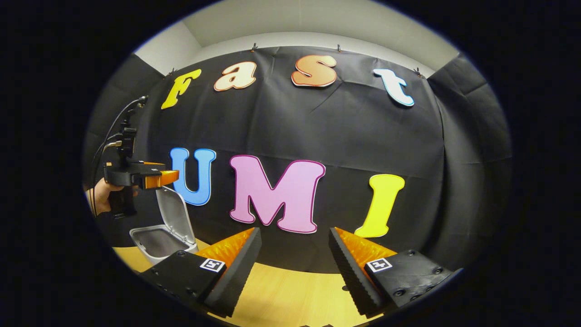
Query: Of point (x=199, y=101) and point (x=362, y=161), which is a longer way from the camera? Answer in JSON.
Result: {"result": "point (x=199, y=101)"}
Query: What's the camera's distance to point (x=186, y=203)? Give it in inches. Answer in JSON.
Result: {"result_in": 22.4}
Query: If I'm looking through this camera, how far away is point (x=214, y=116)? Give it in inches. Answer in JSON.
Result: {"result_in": 20.8}
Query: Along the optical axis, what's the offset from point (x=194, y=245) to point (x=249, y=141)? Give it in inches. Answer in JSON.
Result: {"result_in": 7.7}
